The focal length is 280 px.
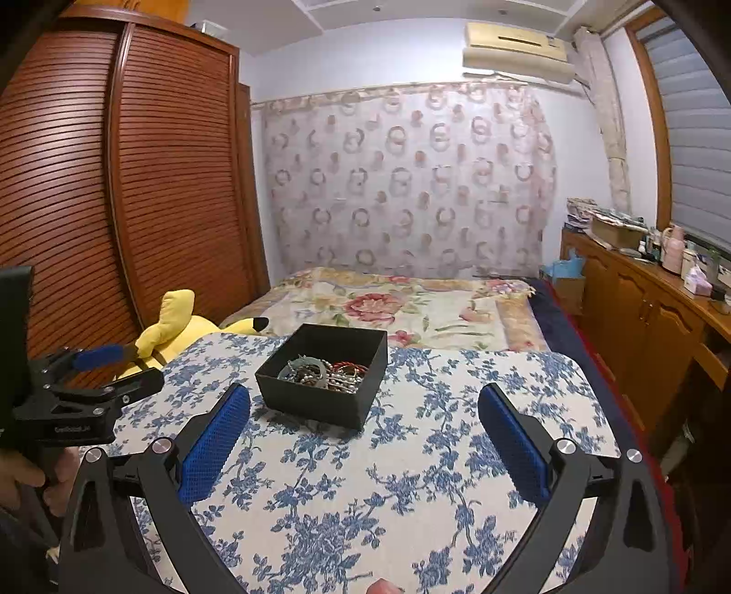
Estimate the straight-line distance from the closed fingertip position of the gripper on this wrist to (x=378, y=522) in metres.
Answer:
0.157

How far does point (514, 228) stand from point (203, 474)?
221.8 centimetres

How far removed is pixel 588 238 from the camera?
1381mm

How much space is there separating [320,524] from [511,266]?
2184 millimetres

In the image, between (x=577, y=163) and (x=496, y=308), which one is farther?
(x=577, y=163)

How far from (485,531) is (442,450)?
0.335 ft

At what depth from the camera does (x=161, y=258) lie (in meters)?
0.831

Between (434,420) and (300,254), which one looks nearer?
(434,420)

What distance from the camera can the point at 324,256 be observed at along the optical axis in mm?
2307

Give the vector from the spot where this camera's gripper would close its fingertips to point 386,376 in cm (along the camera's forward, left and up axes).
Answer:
(24.3, -2.9, -5.6)

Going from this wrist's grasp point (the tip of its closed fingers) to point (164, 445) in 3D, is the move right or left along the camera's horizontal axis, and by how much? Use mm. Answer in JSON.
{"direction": "left", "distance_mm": 61}

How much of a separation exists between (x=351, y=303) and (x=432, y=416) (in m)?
1.022

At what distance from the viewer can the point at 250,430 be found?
0.961 feet

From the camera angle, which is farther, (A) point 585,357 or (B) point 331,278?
(B) point 331,278

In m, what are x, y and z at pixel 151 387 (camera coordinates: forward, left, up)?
(0.148, 0.147, -0.055)

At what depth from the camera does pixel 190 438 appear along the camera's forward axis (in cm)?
7.0

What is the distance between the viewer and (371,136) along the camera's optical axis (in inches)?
71.90

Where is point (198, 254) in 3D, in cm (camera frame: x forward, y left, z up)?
(102.9, 69.9, 22.6)

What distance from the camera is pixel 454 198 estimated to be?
6.207 feet

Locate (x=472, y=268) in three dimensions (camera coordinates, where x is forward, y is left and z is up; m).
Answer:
(2.067, -0.841, 0.309)

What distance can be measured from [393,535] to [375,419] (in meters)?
0.142

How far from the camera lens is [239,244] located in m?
1.301

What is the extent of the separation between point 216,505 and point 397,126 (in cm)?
221.7

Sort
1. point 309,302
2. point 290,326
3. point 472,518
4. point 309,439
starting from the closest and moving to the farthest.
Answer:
1. point 472,518
2. point 309,439
3. point 290,326
4. point 309,302

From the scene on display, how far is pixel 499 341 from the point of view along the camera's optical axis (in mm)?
905

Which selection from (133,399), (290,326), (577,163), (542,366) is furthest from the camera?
(577,163)

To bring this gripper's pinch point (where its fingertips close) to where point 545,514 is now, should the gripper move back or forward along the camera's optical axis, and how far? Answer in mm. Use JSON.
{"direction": "back", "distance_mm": 89}
